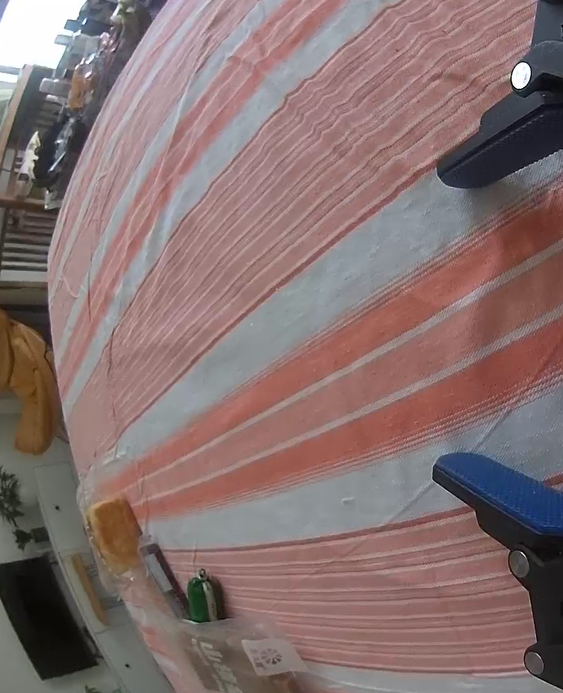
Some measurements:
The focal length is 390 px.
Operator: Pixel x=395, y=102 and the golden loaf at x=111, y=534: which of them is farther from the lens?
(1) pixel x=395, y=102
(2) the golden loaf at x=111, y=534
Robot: 2
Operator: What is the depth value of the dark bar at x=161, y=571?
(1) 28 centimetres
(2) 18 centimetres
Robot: 1
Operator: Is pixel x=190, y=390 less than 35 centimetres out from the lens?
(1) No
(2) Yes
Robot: 2
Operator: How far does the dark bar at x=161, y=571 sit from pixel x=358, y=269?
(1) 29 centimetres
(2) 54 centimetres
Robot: 1
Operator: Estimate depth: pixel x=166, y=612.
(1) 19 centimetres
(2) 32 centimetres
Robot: 2
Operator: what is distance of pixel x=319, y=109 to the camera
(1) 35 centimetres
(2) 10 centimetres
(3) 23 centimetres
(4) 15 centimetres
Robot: 4
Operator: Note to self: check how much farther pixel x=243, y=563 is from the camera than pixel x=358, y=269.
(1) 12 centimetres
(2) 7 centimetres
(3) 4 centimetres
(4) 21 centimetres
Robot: 2
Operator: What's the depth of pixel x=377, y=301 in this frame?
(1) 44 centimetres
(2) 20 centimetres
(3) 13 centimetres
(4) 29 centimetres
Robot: 3
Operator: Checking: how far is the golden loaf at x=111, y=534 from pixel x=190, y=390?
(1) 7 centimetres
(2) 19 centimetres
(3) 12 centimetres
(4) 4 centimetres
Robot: 2
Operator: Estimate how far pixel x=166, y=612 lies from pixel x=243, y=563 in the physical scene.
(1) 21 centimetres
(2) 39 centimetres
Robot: 1
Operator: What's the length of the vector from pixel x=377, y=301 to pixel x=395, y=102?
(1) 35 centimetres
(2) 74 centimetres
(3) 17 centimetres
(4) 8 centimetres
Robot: 4
